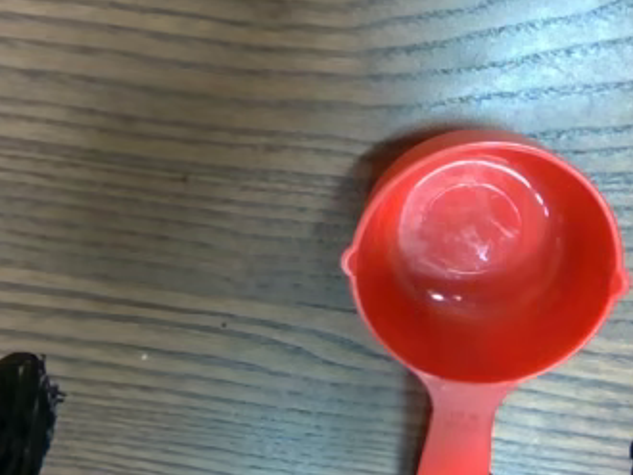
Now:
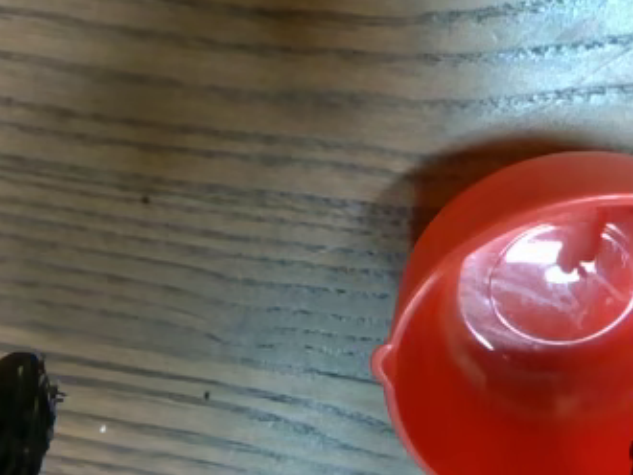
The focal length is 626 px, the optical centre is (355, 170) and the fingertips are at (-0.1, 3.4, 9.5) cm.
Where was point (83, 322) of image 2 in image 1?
[134, 272]
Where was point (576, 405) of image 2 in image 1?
[484, 312]
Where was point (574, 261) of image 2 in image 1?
[476, 208]
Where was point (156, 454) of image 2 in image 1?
[184, 376]
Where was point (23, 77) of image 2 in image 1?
[104, 95]
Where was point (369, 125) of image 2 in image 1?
[338, 122]
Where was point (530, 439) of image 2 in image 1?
[455, 338]
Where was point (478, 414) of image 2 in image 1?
[418, 319]
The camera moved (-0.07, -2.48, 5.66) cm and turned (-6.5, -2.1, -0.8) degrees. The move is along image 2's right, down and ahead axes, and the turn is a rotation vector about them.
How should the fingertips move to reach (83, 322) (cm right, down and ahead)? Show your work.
In image 1: (134, 272)
Lens distortion: small
Corrected for the turn = (134, 272) rotated by (6.5, 2.1, 0.8) degrees = (161, 196)
Disparity in y = 196 − 322 = -126 px
Pixels from centre = 196 − 170 = 26 px
Depth = (focal length × move down − pixels from centre × move ahead) ÷ disparity = (626 × (-2.48) − 26 × 5.66) ÷ (-126) = (-1552.48 − 147.16) ÷ (-126) = -1699.64 ÷ (-126) = 13.5 cm
Right of the camera = (x − centre x) × depth ÷ focal length = (83 − 355) × 13.5 ÷ 626 = -5.9 cm
Down from the camera = (y − centre y) × depth ÷ focal length = (322 − 170) × 13.5 ÷ 626 = 3.3 cm
From the fingertips = (right, down, depth) − fingertips = (-5.9, 3.3, 13.5) − (-0.1, 3.4, 9.5) = (-5.8, -0.1, 4.0) cm
Would closing now pinch that exact spot? no
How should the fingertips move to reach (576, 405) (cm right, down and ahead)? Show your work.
In image 1: (484, 312)
Lens distortion: small
Corrected for the turn = (484, 312) rotated by (6.5, 2.1, 0.8) degrees = (504, 242)
Disparity in y = 242 − 405 = -163 px
Pixels from centre = 242 − 170 = 72 px
Depth = (focal length × move down − pixels from centre × move ahead) ÷ disparity = (626 × (-2.48) − 72 × 5.66) ÷ (-163) = (-1552.48 − 407.52) ÷ (-163) = -1960 ÷ (-163) = 12.0 cm
Right of the camera = (x − centre x) × depth ÷ focal length = (576 − 355) × 12.0 ÷ 626 = 4.2 cm
Down from the camera = (y − centre y) × depth ÷ focal length = (405 − 170) × 12.0 ÷ 626 = 4.5 cm
From the fingertips = (right, down, depth) − fingertips = (4.2, 4.5, 12.0) − (-0.1, 3.4, 9.5) = (4.3, 1.1, 2.5) cm
Would closing now pinch that exact spot? no
